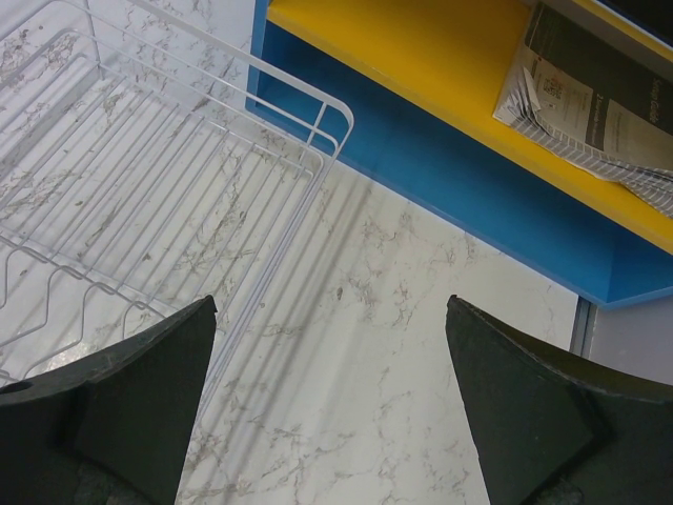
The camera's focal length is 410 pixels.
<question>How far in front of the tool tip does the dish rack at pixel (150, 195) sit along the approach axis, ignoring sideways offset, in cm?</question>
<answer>23.3 cm.</answer>
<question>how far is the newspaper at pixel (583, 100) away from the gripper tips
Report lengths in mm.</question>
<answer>389 mm.</answer>
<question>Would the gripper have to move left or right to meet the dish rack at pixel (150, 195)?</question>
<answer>Left.</answer>
